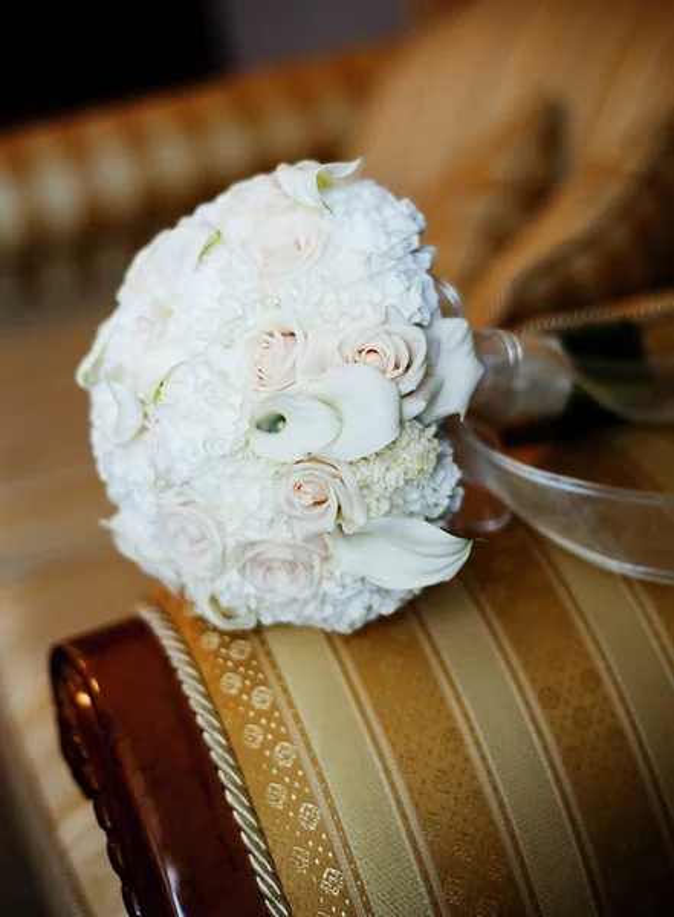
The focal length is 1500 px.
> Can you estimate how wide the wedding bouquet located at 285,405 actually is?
Roughly 22.0 cm
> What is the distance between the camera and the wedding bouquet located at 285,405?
Roughly 69.1 cm
